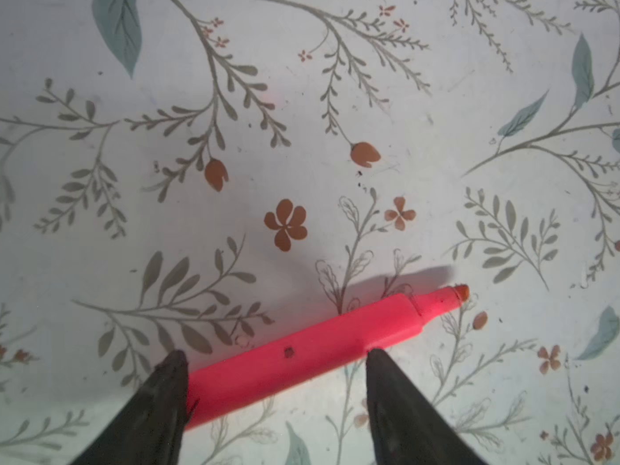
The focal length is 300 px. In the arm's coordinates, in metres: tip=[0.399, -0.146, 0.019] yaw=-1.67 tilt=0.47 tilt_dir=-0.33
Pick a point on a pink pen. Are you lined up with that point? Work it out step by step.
Pink pen: at (308, 359)
Going straight down, the gripper lands at: (275, 354)
Offset right in the image ~ 0.011 m
Offset up in the image ~ -0.002 m
Image right, in the arm's axes = (cos(yaw), sin(yaw)) = (cos(-1.67), sin(-1.67)) = (-0.099, -0.995)
Image up, in the arm's axes = (-sin(yaw), cos(yaw)) = (0.995, -0.099)
Move = offset right * image right + offset up * image up = 0.011 * (-0.099, -0.995) + (-0.002) * (0.995, -0.099) = (-0.003, -0.011) m
New position = tip + move = (0.399, -0.146) + (-0.003, -0.011) = (0.396, -0.157) m
Length of the move = sqrt((-0.003)**2 + (-0.011)**2) = 0.011 m
Lined up (within 0.02 m)? 0.011 < 0.02, so yes
